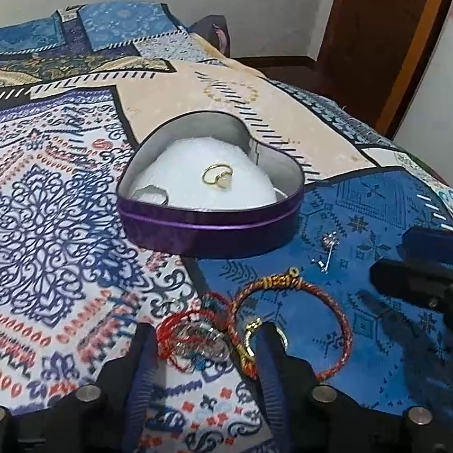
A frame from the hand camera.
Prompt: Not the length, the width: how wide is the purple heart-shaped box at 161,228?
(1) 10 cm (2) 5 cm
Response: 1

Prompt: please estimate depth for the purple heart-shaped box at 161,228
(1) 26 cm (2) 16 cm (3) 10 cm
Response: 2

